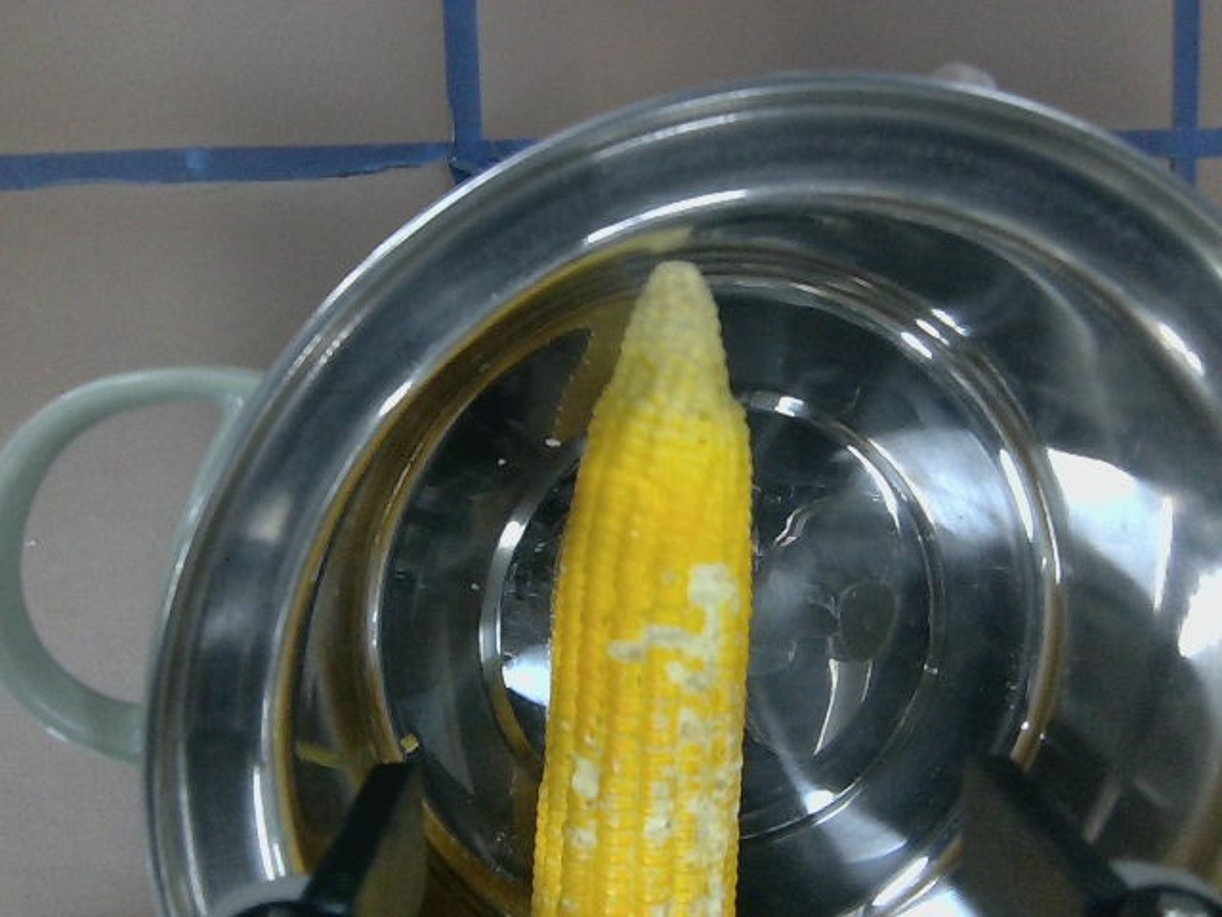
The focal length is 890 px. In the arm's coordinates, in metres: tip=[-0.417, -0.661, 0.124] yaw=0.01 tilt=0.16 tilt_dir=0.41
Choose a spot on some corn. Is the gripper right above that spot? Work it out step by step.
Corn: pixel (638, 793)
Where the gripper would land: (654, 722)
Offset right in the image ≈ -0.004 m
Offset up in the image ≈ -0.016 m
Image right, in the arm's axes = (cos(yaw), sin(yaw)) = (cos(0.01), sin(0.01)) = (1.000, 0.010)
Image up, in the arm's axes = (-sin(yaw), cos(yaw)) = (-0.010, 1.000)
Move = offset right × image right + offset up × image up = -0.004 × (1.000, 0.010) + (-0.016) × (-0.010, 1.000) = (-0.004, -0.016) m
Target = tip + move = (-0.417, -0.661) + (-0.004, -0.016) = (-0.421, -0.677) m
Distance to move = √((-0.004)² + (-0.016)²) = 0.016 m
Lined up (within 0.02 m)? 0.016 < 0.02, so yes
